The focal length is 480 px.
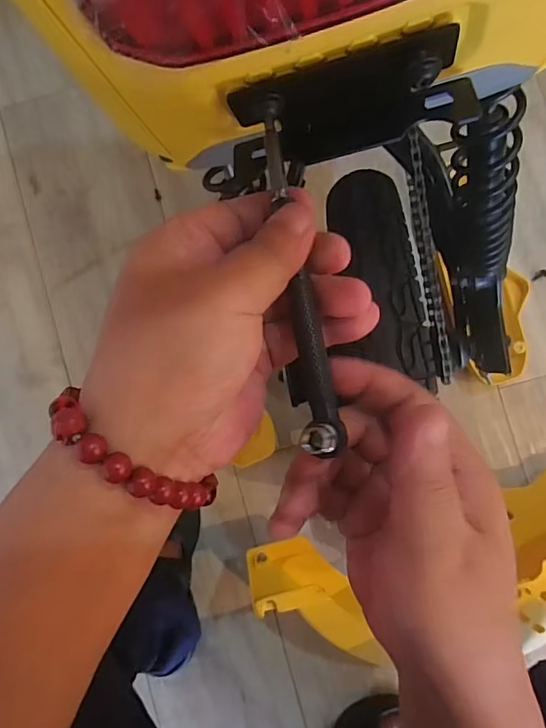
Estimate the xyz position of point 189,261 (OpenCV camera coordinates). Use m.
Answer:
(-0.031, -0.039, 0.181)

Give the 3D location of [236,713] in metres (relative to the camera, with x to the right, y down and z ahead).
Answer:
(-0.051, 0.493, 0.681)

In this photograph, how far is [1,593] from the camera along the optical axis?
16.7cm

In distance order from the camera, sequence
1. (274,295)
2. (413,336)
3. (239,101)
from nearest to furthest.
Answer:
(274,295)
(239,101)
(413,336)

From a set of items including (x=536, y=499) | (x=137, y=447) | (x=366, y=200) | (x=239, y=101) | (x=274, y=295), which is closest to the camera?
(x=137, y=447)

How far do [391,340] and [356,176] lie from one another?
7.02 inches

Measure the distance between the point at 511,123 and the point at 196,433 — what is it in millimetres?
266

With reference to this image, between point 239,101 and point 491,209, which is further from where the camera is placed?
point 491,209

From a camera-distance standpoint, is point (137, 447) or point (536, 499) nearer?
point (137, 447)

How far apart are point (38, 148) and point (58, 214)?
0.326 ft

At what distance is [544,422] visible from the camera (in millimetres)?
696

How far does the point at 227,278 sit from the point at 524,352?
62.4cm

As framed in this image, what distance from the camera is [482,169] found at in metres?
0.32

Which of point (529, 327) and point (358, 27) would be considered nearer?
point (358, 27)

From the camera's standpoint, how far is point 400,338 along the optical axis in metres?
0.33

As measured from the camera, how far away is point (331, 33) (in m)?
0.19

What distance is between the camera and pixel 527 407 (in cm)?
69.6

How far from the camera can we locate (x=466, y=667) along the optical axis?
0.557 ft

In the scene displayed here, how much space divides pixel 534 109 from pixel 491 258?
47.4 cm

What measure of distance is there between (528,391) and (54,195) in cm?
75.4

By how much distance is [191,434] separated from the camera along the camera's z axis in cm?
16.7

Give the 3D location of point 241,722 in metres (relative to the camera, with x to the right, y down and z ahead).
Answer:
(-0.044, 0.505, 0.680)

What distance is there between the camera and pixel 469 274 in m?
0.41
